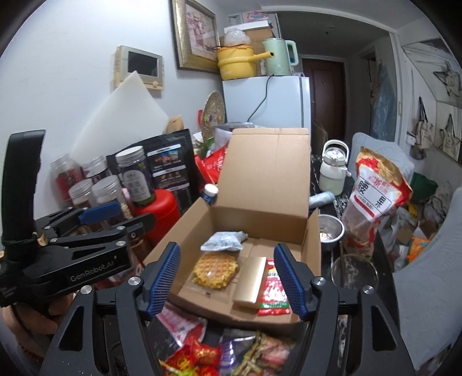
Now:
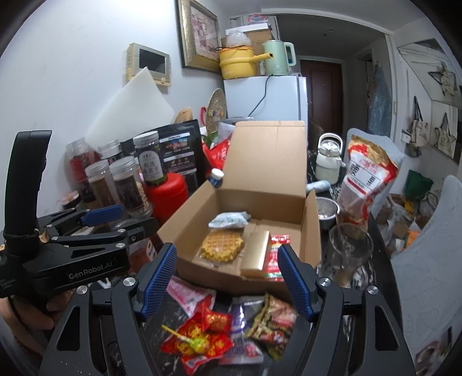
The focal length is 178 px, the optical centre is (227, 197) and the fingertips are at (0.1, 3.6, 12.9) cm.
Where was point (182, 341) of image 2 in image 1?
[171, 372]
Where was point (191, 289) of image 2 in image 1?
[181, 317]
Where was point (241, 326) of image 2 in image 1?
[230, 363]
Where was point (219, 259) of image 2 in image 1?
[211, 285]
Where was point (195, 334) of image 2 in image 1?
[184, 366]
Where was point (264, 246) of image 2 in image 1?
[259, 274]
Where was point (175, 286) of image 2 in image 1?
[165, 313]
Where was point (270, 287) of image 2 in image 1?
[262, 325]
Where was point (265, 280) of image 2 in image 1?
[258, 314]
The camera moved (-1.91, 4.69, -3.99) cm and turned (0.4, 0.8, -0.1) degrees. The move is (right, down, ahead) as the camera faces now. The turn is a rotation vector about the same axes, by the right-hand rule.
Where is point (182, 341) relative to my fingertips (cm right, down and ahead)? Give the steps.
In image 1: (171, 372)
Lens distortion: too large to triangulate
Depth by eye ≈ 19.8 cm
Right of the camera ≈ -6.7 cm
Down from the camera ≈ 21.8 cm
From the fingertips = (right, down, depth) − fingertips = (-6.7, 21.8, 19.8) − (0.1, 3.6, 12.9) = (-6.8, 18.2, 6.9) cm
Between the fingers? no
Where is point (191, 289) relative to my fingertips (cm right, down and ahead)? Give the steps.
In image 1: (181, 317)
Lens distortion: too large to triangulate
Depth by eye ≈ 30.8 cm
Right of the camera ≈ -7.0 cm
Down from the camera ≈ 17.8 cm
From the fingertips = (right, down, depth) − fingertips = (-7.0, 17.8, 30.8) − (0.1, 3.6, 12.9) = (-7.1, 14.2, 17.9) cm
Between the fingers? no
